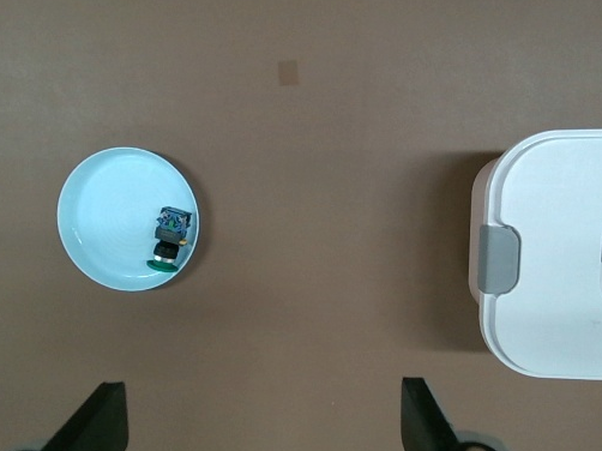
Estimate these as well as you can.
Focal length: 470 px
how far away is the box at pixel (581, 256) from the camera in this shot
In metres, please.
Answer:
0.43 metres.
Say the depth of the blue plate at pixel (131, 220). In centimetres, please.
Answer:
60 centimetres.
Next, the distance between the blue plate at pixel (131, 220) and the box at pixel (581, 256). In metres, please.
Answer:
0.51 metres.
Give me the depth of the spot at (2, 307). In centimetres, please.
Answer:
64 centimetres.
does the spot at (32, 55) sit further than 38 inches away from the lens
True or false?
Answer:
False.
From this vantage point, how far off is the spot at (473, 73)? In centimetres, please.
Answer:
55 centimetres.
